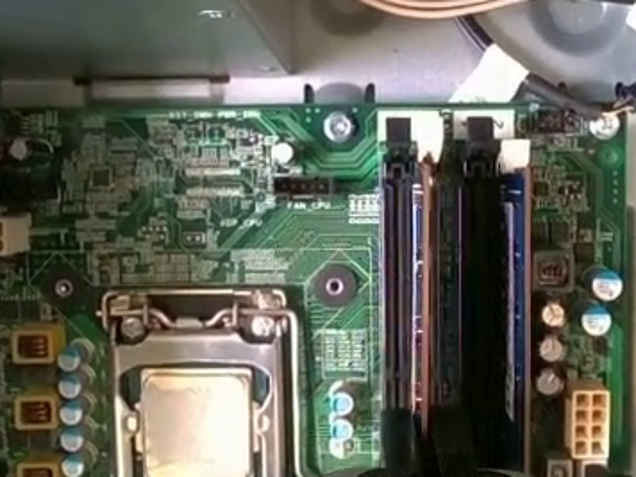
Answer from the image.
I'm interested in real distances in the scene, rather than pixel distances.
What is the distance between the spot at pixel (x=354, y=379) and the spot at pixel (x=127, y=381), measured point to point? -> 6.2 centimetres
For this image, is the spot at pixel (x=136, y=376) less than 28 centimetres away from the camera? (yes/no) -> yes
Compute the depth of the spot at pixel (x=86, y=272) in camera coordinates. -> 19.9 centimetres
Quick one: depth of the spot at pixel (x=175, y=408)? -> 19.6 centimetres
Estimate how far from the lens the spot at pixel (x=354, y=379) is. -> 19.7 centimetres
